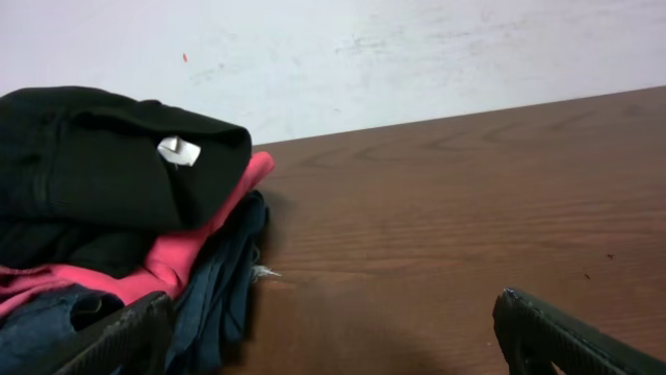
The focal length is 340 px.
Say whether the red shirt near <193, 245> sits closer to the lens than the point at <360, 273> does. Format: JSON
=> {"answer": true}
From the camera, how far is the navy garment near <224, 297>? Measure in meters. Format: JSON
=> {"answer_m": 0.264}
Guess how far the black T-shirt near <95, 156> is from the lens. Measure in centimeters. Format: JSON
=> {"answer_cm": 21.8}
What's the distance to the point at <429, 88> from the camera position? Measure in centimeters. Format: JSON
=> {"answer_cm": 58.2}
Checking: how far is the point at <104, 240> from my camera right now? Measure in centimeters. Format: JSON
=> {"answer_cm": 20.4}
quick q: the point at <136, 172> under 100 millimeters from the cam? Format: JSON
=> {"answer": false}
